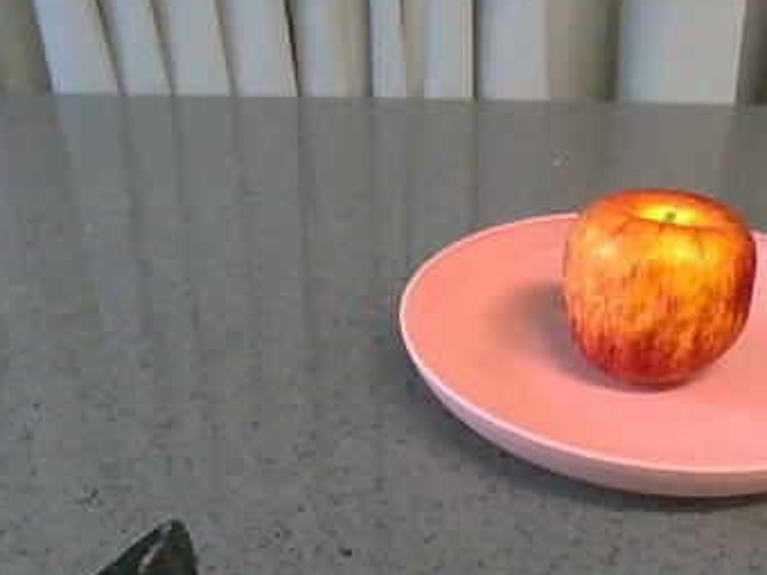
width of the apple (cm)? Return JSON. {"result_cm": 6.6}
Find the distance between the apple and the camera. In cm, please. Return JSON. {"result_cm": 30.0}
